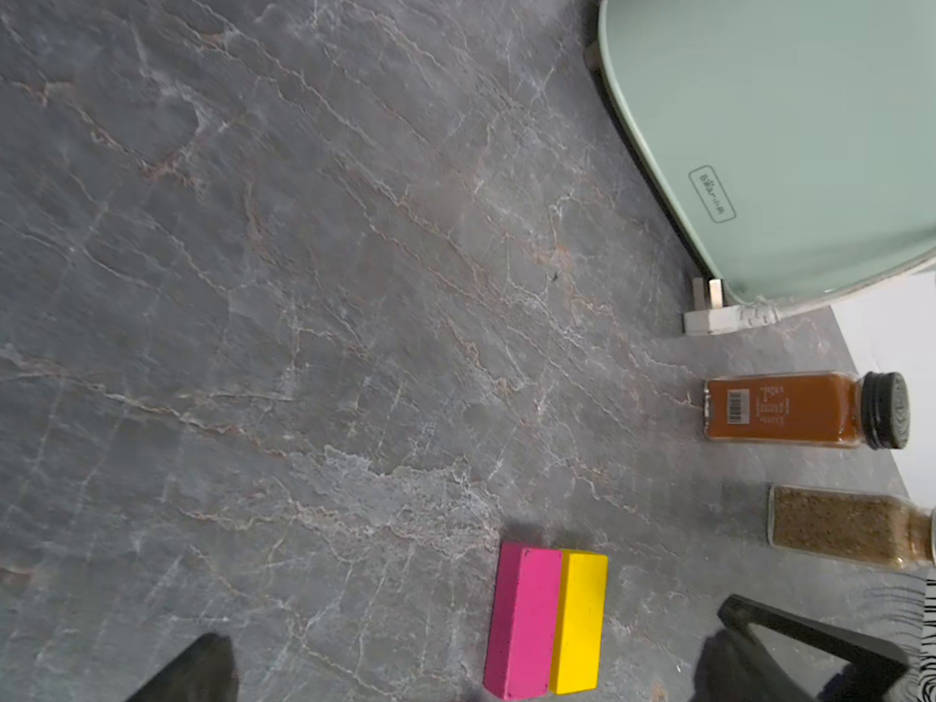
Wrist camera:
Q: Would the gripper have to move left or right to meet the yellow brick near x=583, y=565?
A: Right
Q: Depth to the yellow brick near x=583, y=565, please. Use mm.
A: 248 millimetres
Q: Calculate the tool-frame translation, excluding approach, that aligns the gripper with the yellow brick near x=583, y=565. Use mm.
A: 60 millimetres to the right, 104 millimetres down
